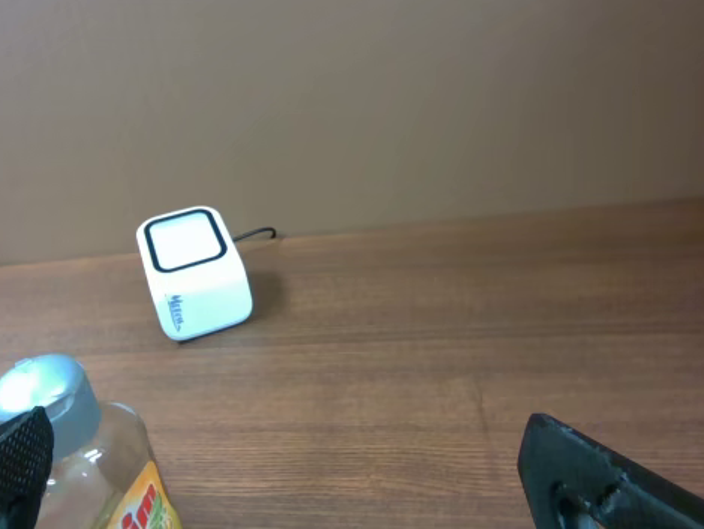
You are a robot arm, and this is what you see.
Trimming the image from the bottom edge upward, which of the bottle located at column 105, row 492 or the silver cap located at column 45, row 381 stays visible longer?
the silver cap
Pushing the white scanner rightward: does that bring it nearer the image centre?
yes
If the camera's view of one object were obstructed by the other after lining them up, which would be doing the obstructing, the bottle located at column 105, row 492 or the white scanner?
the bottle
